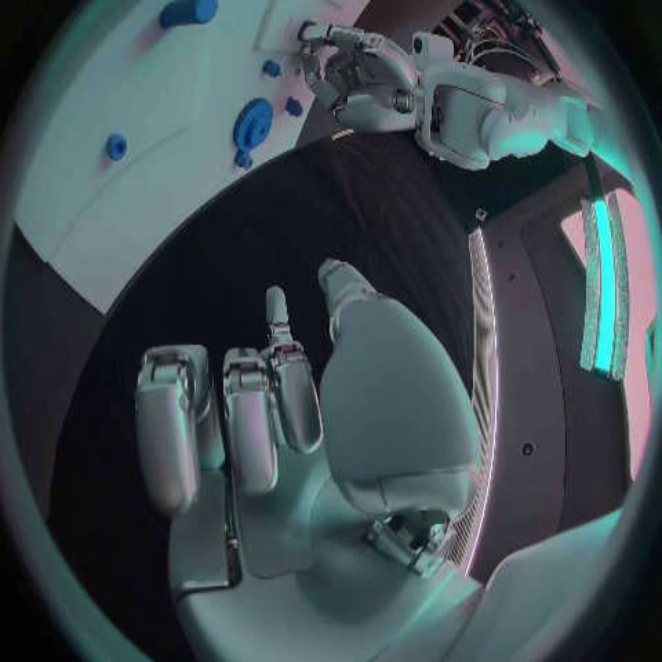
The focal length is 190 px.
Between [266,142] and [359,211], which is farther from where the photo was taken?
[359,211]

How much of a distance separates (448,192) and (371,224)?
2.117m

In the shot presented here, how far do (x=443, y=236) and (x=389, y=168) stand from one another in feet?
2.514

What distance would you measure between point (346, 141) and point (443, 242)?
1143 mm

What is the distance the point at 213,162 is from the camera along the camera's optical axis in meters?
0.164

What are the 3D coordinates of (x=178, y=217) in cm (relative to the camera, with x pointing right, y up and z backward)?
(-18.3, 11.4, -17.2)

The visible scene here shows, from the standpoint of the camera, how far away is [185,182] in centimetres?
14.8

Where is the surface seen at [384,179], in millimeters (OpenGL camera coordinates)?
(417, 865, -1129)

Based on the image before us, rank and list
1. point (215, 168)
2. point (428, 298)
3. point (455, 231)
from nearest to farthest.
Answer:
point (215, 168)
point (428, 298)
point (455, 231)

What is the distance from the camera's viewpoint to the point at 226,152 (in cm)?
17.2

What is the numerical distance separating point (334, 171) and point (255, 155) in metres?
0.797

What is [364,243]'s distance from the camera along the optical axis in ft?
2.892

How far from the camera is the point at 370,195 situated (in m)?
0.993

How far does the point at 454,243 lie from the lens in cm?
169.0

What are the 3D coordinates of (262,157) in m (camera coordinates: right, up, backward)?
(-0.105, 0.230, -0.248)

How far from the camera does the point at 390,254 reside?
0.982m

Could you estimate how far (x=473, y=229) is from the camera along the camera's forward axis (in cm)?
211.3

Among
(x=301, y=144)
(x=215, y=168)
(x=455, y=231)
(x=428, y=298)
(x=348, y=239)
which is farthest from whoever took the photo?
(x=455, y=231)

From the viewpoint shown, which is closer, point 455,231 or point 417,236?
point 417,236

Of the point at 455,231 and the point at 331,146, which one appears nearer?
the point at 331,146

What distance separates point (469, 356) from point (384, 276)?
3.798 ft

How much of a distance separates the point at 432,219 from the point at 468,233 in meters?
1.438

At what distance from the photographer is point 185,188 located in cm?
15.3
